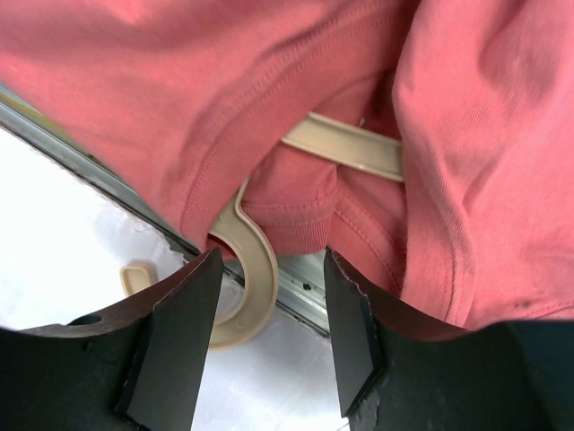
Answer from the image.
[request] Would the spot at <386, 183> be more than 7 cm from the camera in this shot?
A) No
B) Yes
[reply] B
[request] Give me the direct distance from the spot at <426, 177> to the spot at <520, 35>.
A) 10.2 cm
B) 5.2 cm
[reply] B
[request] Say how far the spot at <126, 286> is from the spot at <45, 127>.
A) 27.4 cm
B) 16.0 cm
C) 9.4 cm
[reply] C
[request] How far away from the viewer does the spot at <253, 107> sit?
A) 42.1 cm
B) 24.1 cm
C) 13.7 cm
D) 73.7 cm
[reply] C
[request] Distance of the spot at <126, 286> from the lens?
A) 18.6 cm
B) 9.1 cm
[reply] A
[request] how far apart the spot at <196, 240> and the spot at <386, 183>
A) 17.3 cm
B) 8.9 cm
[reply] B
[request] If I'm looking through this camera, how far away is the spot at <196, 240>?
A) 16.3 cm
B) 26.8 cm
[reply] A
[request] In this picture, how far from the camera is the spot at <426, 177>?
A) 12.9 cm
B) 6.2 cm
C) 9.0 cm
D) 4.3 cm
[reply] A
